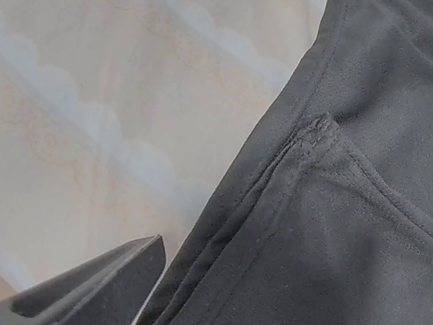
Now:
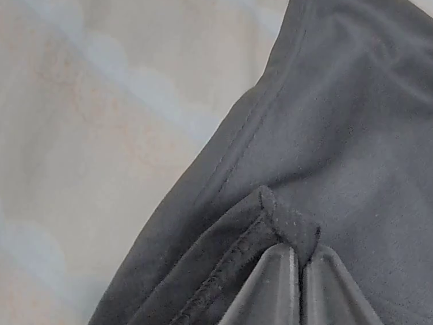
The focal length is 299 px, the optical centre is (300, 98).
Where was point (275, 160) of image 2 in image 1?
[332, 101]
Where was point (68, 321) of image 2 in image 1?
[175, 222]
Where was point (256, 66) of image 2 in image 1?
[310, 33]
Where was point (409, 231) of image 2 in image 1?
[429, 165]
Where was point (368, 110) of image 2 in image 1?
[396, 71]
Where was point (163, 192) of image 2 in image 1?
[251, 120]
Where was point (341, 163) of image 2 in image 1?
[378, 108]
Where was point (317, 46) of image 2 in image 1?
[356, 20]
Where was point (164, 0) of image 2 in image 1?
out of view
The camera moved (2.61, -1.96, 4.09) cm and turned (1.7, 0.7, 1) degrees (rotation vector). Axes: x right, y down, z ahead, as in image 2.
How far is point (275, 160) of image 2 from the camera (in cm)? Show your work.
Match in image 1: (332, 101)
Lens distortion: small
Without the rotation = (332, 101) rotated by (-1.7, -0.7, -1) degrees = (328, 109)
Shift in x = 328 - 275 = 53 px
Pixels from centre = 328 - 300 = 28 px
Depth = (focal length · move right - pixels from centre · move ahead) / shift = (299 · 2.61 - 28 · 4.09) / 53 = (780.39 - 114.52) / 53 = 665.87 / 53 = 12.6 cm
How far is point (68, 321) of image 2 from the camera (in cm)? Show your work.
Match in image 1: (175, 222)
Lens distortion: too large to triangulate
Depth ≈ 6.9 cm
